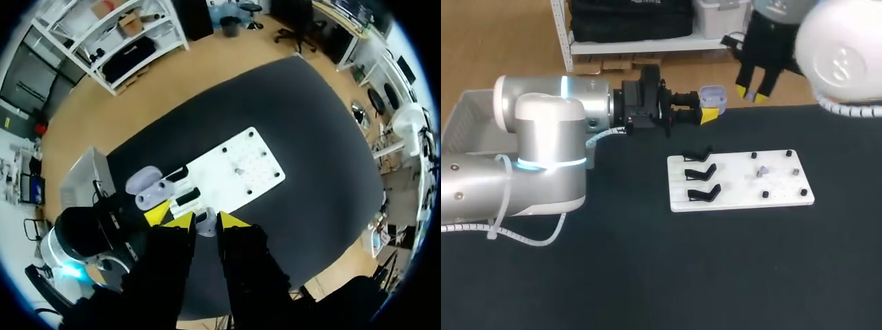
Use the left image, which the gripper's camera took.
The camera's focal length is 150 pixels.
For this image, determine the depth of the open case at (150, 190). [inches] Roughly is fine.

6 inches.

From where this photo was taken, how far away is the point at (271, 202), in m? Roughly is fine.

0.34 metres.

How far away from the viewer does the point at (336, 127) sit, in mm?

355 millimetres.

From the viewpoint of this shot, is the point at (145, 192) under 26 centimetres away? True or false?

True.

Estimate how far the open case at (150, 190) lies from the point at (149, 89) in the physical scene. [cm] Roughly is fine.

166 centimetres.

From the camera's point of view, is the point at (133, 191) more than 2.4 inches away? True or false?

True.

